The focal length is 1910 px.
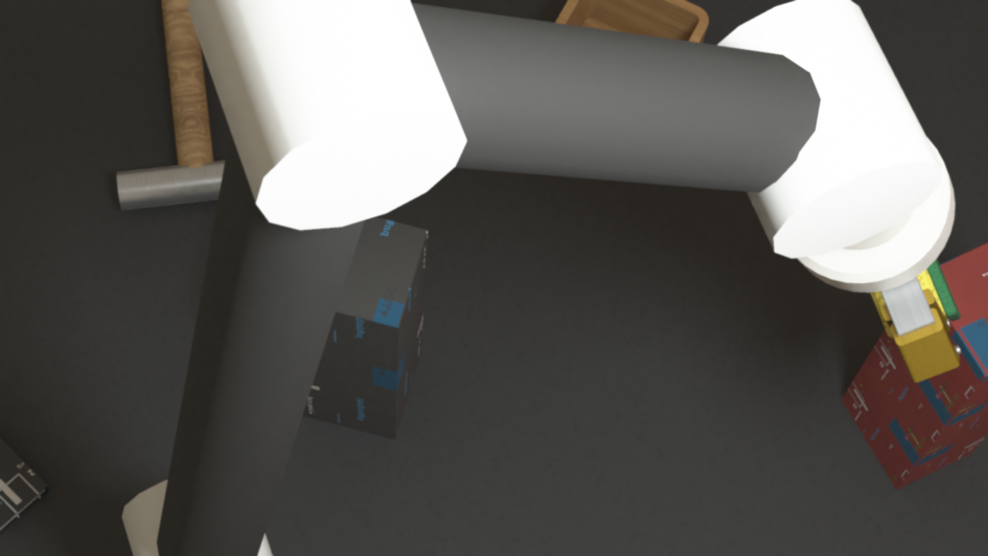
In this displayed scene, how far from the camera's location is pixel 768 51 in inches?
30.34

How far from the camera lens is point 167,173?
1.34 metres

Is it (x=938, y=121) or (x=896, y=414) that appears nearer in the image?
(x=896, y=414)

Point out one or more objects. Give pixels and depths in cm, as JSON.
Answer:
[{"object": "box", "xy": [937, 404], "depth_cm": 118.4}]

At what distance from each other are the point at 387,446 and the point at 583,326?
16.3 centimetres

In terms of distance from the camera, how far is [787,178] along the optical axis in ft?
2.49

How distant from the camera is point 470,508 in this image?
50.21 inches

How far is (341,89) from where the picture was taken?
2.033 ft

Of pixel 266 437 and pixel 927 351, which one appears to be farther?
pixel 927 351

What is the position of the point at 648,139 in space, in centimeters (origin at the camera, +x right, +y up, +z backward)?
(5.8, 5.2, -71.3)

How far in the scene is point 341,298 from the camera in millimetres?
1122

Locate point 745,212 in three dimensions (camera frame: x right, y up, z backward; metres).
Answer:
(0.182, 0.047, -1.381)

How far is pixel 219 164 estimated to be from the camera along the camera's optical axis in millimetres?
1344

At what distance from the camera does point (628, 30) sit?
1.43 m

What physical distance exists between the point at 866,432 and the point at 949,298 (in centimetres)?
30.8

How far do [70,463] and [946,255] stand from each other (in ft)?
2.08

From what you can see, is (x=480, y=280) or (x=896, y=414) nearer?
(x=896, y=414)

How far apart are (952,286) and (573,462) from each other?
0.30 m
